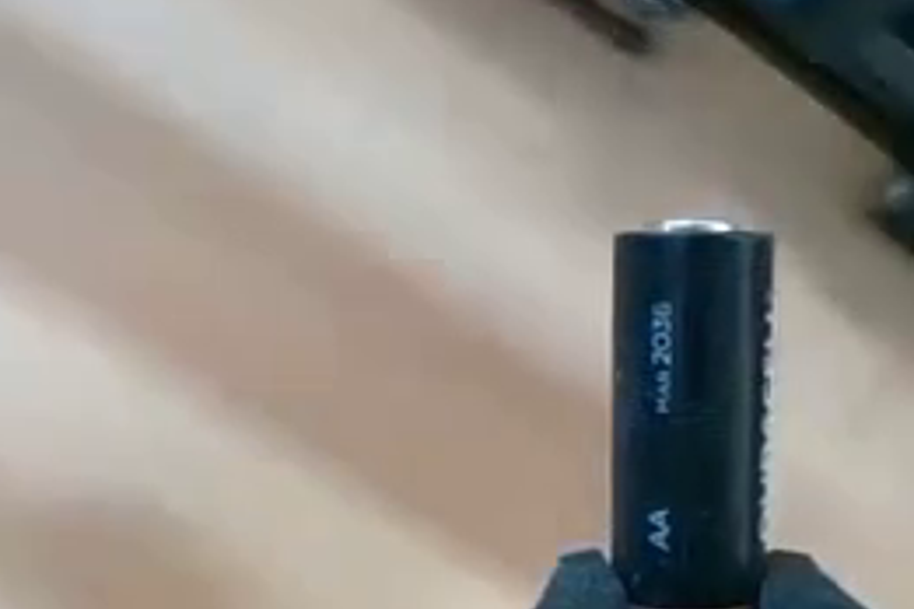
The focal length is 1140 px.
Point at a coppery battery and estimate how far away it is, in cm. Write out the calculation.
Location: (691, 267)
Endpoints: (615, 497), (765, 499)
Span in the image = √((765 - 615)² + (499 - 497)²) = 150 px
Actual span ≈ 1.3 cm
Depth = focal length · actual span / span in the image = 1140 · 1.3 / 150 = 9.9 cm
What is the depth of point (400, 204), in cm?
17.7
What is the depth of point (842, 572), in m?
0.195
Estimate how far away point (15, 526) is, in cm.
16.7
